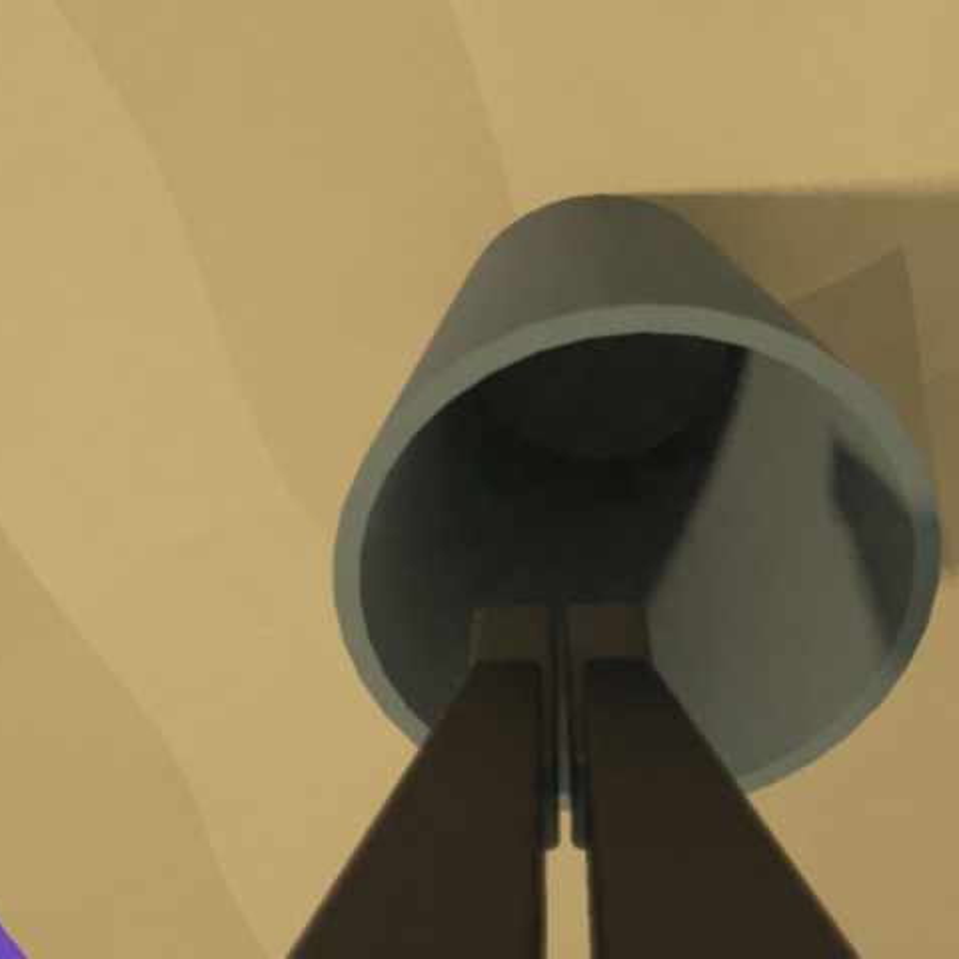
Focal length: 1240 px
Q1. If you want to line up with the cup near (642, 490), is it a left or a right move?
A1. right

Q2. fingertips to the surface at (344, 52) under 0.048 m?
A2. No.

Q3. How far does the hand need to go straight ahead to be even with the cup near (642, 490) in meters? Number only.
A3. 0.086

